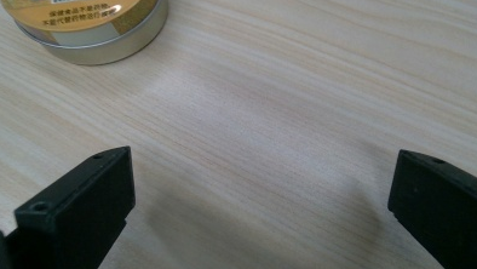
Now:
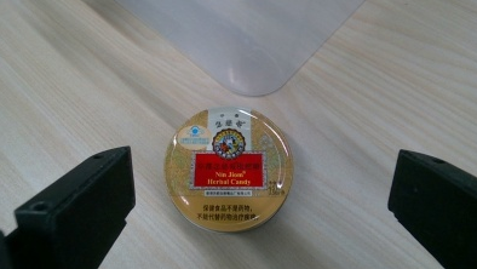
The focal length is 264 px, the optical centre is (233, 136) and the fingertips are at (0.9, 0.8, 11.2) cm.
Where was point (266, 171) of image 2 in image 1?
out of view
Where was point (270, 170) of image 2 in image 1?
out of view
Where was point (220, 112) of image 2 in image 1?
out of view
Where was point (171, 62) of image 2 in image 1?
out of view
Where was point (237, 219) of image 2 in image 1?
[93, 18]
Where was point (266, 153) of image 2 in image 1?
out of view
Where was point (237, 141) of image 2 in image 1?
out of view
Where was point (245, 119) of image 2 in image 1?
out of view
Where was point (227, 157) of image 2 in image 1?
out of view
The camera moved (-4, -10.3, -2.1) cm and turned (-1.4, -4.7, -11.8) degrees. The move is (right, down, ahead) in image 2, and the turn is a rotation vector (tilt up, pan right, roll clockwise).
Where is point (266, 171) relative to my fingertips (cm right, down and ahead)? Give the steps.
Match in image 1: out of view, so can't triangulate
Depth by eye ≈ 14.0 cm
Right of the camera = (x − centre x) × depth / focal length = (266 − 233) × 14.0 / 264 = 1.8 cm
Down from the camera = (y − centre y) × depth / focal length = (171 − 136) × 14.0 / 264 = 1.9 cm
Offset = (right, down, depth) − fingertips = (1.8, 1.9, 14.0) − (0.9, 0.8, 11.2) = (0.9, 1.1, 2.8) cm
Is that point where the fingertips would close? no
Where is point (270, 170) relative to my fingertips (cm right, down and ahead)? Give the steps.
Match in image 1: out of view, so can't triangulate
Depth by eye ≈ 14.0 cm
Right of the camera = (x − centre x) × depth / focal length = (270 − 233) × 14.0 / 264 = 2.0 cm
Down from the camera = (y − centre y) × depth / focal length = (170 − 136) × 14.0 / 264 = 1.8 cm
Offset = (right, down, depth) − fingertips = (2.0, 1.8, 14.0) − (0.9, 0.8, 11.2) = (1.1, 1.0, 2.8) cm
Is that point where the fingertips would close? no
